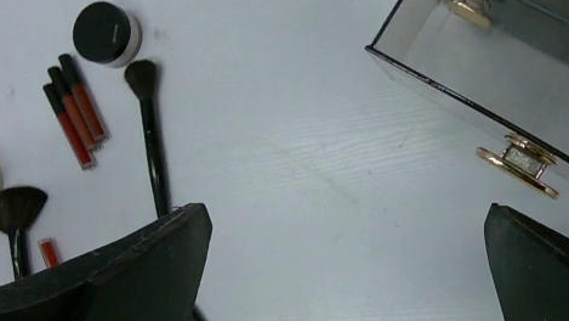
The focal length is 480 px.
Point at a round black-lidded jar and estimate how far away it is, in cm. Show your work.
Pixel: (107, 33)
Edges: (74, 25), (140, 42)
Span in pixels = sqrt((140 - 74)**2 + (42 - 25)**2) = 68 px
Physical span ~ 6.8 cm
Distance from the camera = focal length * physical span / span in pixels = 480 * 6.8 / 68 = 48.0 cm
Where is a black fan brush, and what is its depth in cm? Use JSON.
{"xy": [17, 204], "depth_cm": 50.4}
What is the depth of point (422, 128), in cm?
41.6
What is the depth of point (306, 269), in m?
0.433
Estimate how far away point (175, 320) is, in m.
0.121
